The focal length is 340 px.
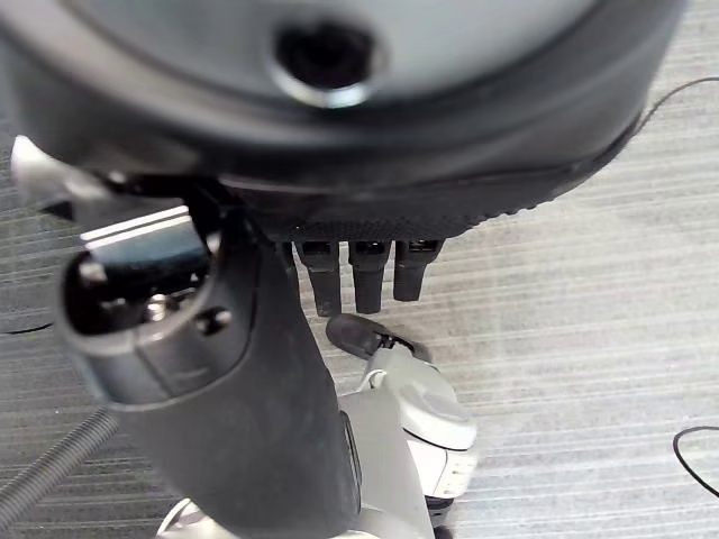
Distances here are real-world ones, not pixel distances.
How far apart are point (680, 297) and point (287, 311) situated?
0.792m

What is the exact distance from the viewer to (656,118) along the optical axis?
23.29 inches

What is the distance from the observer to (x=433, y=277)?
0.628 meters

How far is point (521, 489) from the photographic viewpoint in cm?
63.4

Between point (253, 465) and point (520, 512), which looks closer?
point (253, 465)

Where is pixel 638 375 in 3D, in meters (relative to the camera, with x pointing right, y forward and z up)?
(0.505, 0.612, -0.170)

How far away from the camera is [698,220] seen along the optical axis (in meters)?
0.592

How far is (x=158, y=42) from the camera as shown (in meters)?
0.039

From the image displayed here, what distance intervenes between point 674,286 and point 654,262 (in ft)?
0.187

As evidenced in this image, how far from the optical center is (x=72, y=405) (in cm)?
72.8

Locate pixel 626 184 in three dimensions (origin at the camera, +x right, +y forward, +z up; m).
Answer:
(0.473, 0.599, 0.171)

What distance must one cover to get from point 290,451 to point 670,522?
907 millimetres

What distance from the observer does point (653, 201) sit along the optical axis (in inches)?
23.49

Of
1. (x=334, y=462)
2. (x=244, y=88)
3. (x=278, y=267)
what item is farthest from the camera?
(x=334, y=462)

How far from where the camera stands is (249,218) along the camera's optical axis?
64 millimetres

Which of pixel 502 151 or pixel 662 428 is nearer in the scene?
pixel 502 151

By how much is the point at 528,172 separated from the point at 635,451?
804 mm

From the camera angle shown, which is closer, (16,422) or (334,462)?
(334,462)

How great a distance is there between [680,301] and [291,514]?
0.779m

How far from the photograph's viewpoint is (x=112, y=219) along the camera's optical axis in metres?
0.051

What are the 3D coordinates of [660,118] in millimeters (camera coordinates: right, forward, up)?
(530, 591, 287)

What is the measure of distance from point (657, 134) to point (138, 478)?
1.214m

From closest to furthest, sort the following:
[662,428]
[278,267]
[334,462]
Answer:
[278,267], [334,462], [662,428]
